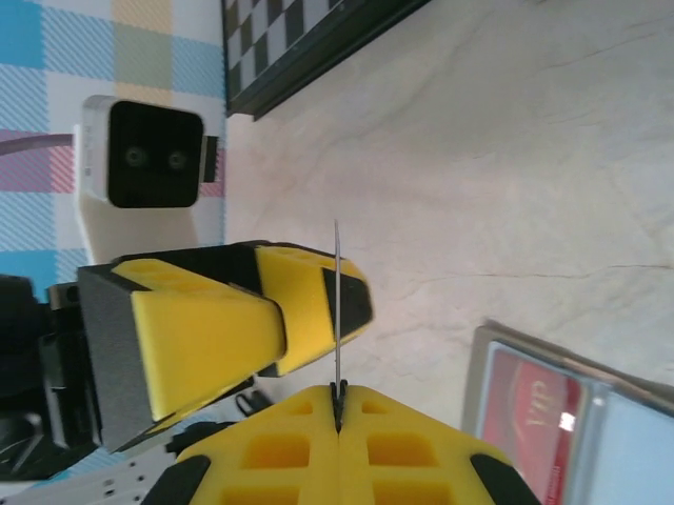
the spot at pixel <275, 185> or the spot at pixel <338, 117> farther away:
the spot at pixel <275, 185>
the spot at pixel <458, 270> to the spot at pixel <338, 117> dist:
20.6 centimetres
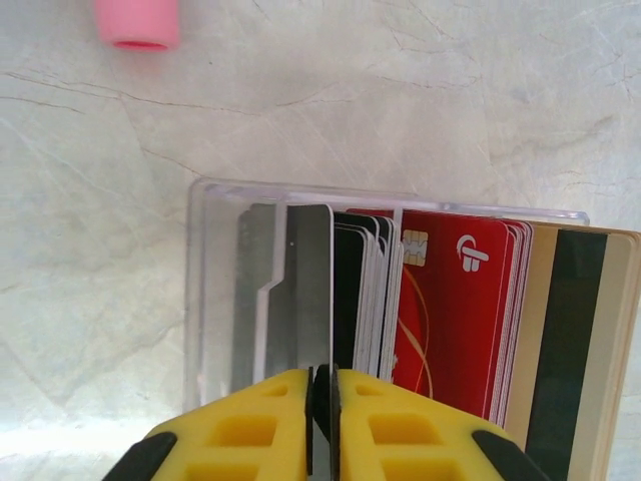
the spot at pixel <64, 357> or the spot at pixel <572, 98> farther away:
the spot at pixel <572, 98>
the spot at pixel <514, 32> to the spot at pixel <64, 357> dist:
23.1 centimetres
